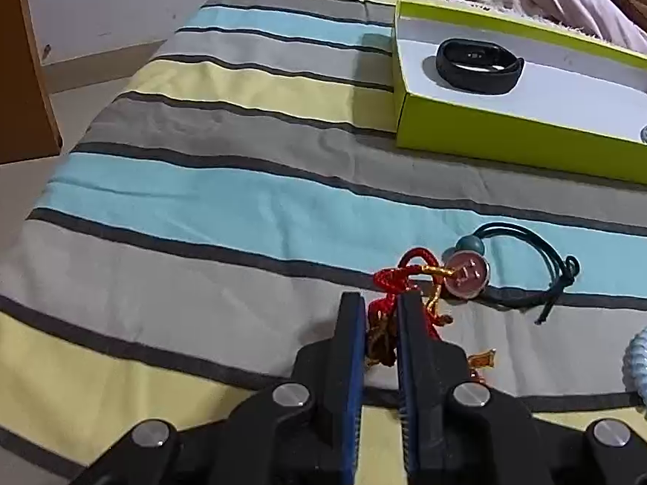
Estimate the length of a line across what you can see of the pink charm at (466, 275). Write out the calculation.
True size ≈ 2.1 cm
Edges: (466, 249), (466, 299)
Apparent size = 299 - 249 = 50 px
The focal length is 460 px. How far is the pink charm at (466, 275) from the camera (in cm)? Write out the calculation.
Distance from the camera = focal length * true size / apparent size = 460 * 2.1 / 50 = 19.3 cm
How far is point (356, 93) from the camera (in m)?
0.287
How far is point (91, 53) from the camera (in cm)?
105.9
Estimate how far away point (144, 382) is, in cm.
13.5
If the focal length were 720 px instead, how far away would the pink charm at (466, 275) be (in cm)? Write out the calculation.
Distance from the camera = focal length * true size / apparent size = 720 * 2.1 / 50 = 30.2 cm
